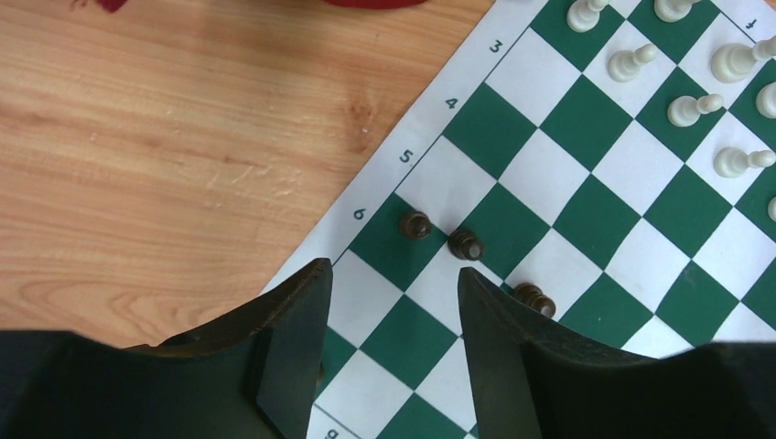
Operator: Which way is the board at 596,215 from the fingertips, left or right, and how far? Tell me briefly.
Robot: Around 10.6 cm right.
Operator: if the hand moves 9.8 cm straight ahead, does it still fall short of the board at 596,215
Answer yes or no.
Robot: no
